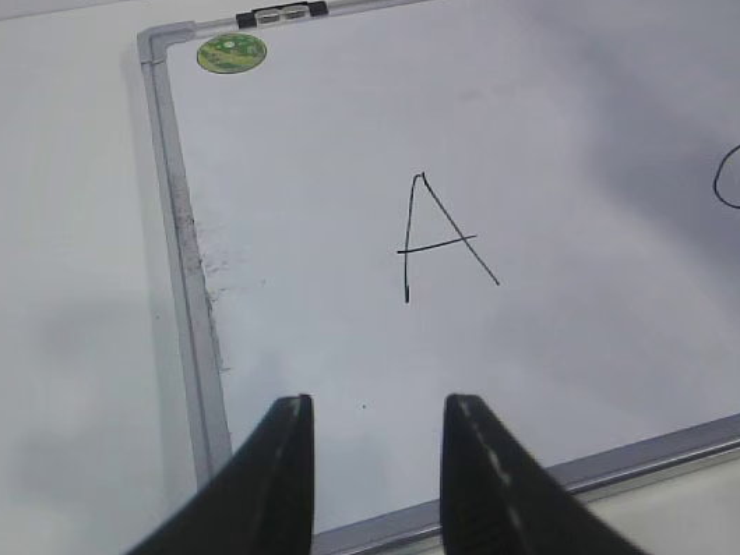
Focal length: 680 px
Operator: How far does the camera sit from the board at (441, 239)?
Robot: 418 mm
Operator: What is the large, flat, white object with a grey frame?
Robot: A whiteboard
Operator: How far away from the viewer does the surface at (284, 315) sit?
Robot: 382 mm
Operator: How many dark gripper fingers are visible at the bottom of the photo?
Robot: Two
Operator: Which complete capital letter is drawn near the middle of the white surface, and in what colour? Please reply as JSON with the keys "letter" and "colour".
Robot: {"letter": "A", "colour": "black"}
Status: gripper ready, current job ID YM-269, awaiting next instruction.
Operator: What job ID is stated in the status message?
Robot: YM-269
